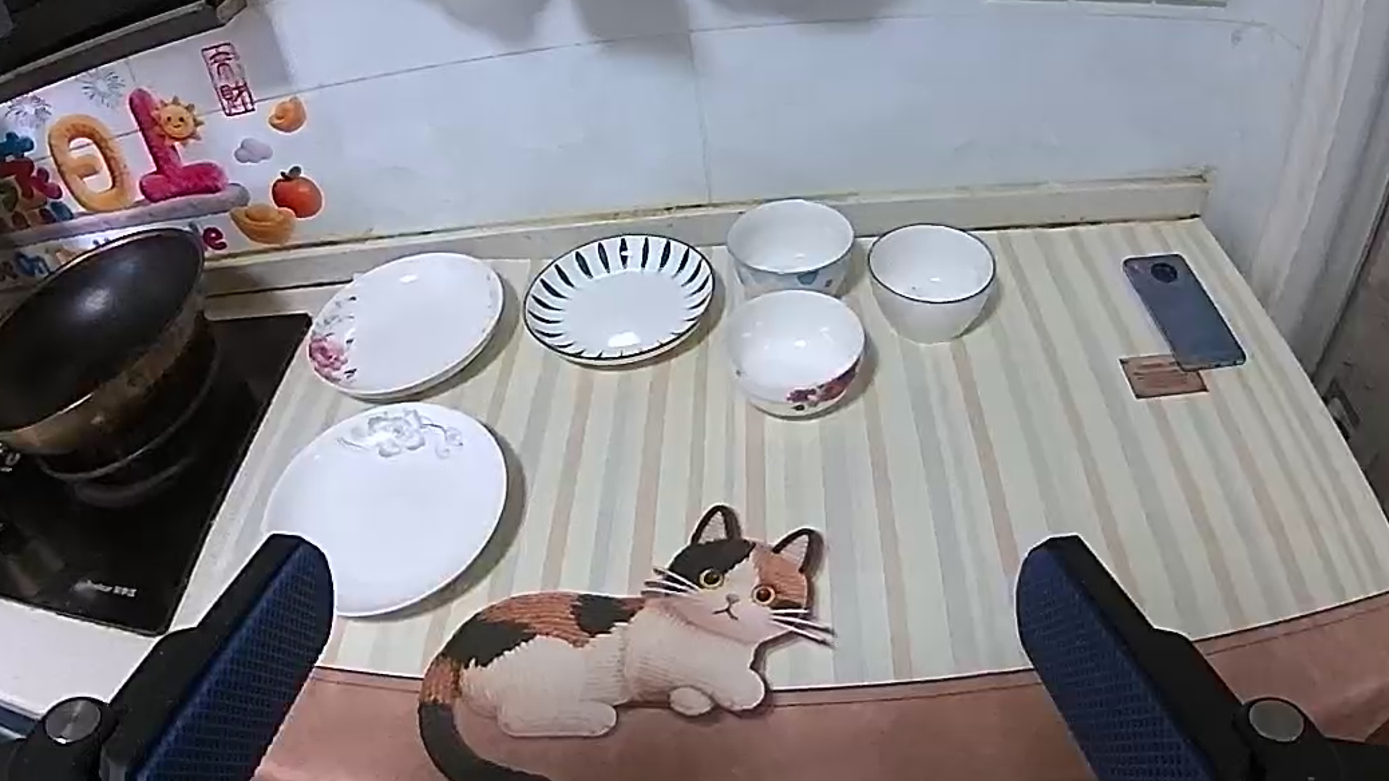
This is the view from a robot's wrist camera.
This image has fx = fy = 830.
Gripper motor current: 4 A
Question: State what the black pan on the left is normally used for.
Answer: Cooking or frying food

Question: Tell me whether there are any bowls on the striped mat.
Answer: Yes, there are bowls on the striped mat.

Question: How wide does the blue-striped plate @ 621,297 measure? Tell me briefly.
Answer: Roughly 0.185m.

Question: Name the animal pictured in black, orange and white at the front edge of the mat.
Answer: A cat

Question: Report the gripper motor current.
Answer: The gripper motor current is 4 A.

